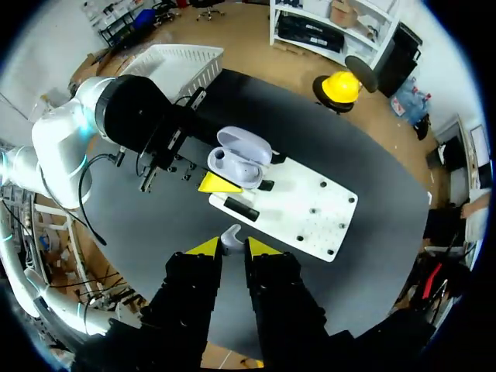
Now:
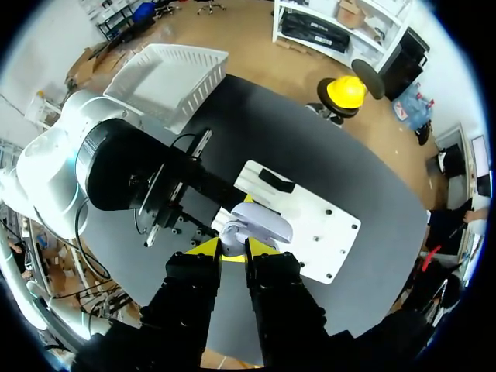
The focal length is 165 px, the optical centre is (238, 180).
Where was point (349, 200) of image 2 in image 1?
[344, 174]
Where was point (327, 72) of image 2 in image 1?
[323, 71]
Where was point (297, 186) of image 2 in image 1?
[288, 158]
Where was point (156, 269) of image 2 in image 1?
[153, 248]
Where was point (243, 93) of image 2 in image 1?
[238, 83]
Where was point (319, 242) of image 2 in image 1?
[316, 214]
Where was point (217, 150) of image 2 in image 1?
hidden
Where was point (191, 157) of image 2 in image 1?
[189, 108]
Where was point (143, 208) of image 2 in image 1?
[146, 149]
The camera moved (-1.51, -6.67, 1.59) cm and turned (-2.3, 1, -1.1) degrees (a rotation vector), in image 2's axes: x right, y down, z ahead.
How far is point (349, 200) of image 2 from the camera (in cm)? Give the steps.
In image 1: (344, 174)
Lens distortion: too large to triangulate
Depth by eye ~ 30.9 cm
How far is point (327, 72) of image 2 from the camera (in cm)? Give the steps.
In image 1: (323, 71)
Lens distortion: too large to triangulate
Depth by eye ~ 122.8 cm
